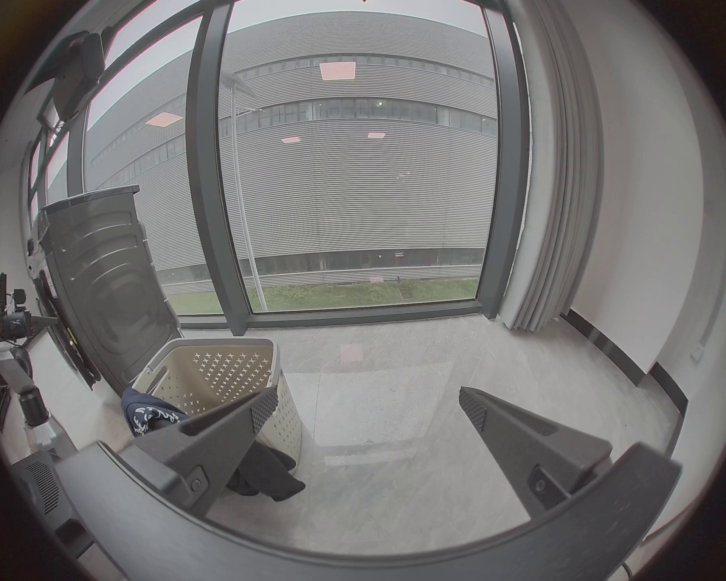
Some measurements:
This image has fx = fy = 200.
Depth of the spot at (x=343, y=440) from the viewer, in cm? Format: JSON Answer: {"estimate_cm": 53.0}
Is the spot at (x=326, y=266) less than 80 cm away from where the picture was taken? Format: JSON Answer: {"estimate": false}
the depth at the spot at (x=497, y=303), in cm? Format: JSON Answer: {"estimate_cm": 102.6}
